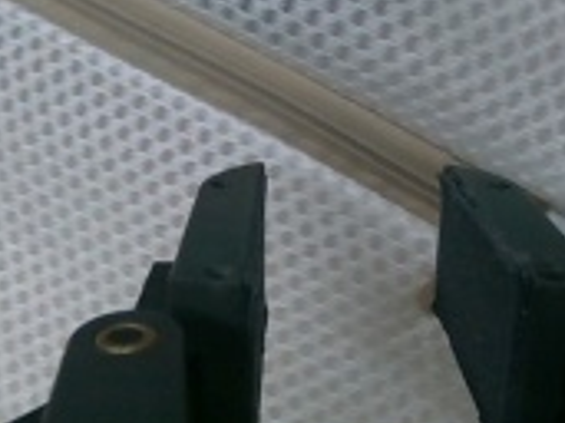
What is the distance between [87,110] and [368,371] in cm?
6.9

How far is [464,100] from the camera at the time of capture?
0.369 feet

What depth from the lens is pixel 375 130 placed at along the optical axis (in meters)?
0.120

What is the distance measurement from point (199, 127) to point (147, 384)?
0.066 m

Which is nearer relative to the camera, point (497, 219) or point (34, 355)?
point (497, 219)

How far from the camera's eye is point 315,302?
0.382 ft

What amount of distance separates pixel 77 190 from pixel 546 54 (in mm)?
87

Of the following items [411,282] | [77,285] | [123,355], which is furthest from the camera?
[77,285]

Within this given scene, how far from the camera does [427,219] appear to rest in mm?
111

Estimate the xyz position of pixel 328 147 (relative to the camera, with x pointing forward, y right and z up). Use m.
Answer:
(0.120, 0.008, 0.011)

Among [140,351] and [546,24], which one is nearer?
[140,351]

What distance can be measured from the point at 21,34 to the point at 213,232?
7.7 centimetres

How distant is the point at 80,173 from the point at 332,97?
4.9 centimetres

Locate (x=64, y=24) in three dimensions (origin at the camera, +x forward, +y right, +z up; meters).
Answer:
(0.135, -0.041, 0.036)

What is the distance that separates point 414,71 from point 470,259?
0.130 ft

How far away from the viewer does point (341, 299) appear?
0.115m

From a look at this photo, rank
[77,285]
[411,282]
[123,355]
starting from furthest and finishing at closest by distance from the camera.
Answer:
1. [77,285]
2. [411,282]
3. [123,355]

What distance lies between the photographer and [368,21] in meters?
0.115

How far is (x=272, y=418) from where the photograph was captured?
118 mm

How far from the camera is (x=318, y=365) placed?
11.6 centimetres

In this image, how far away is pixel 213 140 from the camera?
0.122 metres

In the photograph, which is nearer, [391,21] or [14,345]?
[391,21]

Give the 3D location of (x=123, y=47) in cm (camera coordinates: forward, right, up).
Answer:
(13.1, -2.9, 3.0)
